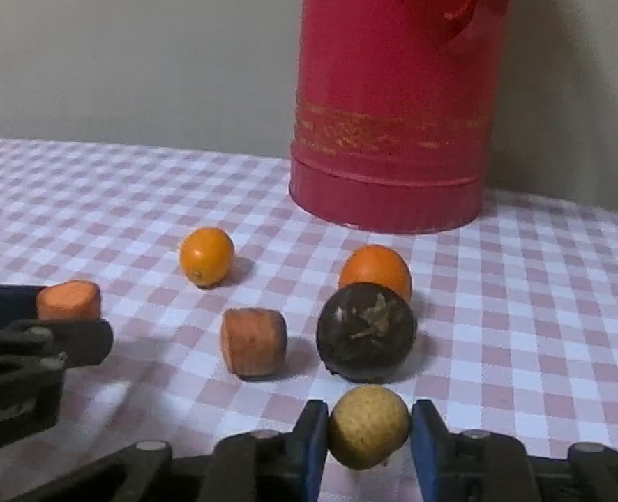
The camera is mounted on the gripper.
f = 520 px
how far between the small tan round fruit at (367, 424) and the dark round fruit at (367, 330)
around 8.1 centimeters
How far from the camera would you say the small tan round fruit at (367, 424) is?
around 13.0 centimeters
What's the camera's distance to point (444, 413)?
around 20.5 centimeters
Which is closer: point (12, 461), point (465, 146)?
point (12, 461)
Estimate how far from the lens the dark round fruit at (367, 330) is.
around 20.9 centimeters
